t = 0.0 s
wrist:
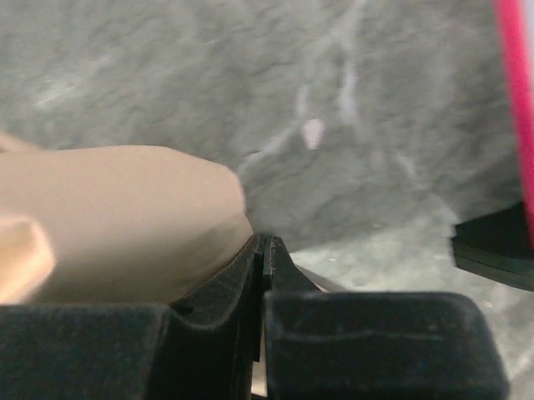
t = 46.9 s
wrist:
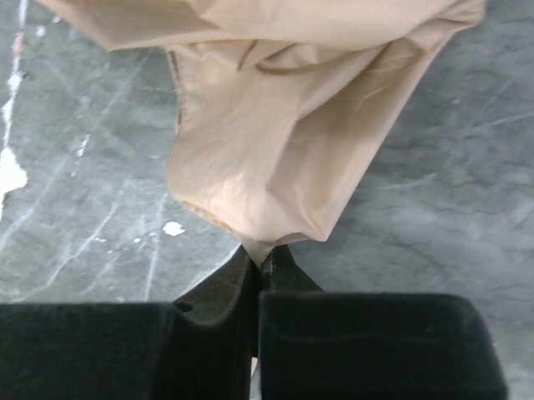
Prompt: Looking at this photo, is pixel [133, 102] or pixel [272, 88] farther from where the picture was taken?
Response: Pixel [133, 102].

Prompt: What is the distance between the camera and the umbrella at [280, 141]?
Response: About 4.6 inches.

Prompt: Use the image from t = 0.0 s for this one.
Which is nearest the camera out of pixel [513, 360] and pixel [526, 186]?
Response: Pixel [526, 186].

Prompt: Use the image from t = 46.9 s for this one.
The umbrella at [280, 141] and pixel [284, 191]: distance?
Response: About 0.7 inches.

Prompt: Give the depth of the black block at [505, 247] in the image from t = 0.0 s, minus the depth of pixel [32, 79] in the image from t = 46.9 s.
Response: -1.8 inches.

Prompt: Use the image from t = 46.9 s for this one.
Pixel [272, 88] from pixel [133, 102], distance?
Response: About 2.5 inches.

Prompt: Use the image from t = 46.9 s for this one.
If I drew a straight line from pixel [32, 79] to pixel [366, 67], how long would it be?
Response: About 5.4 inches.

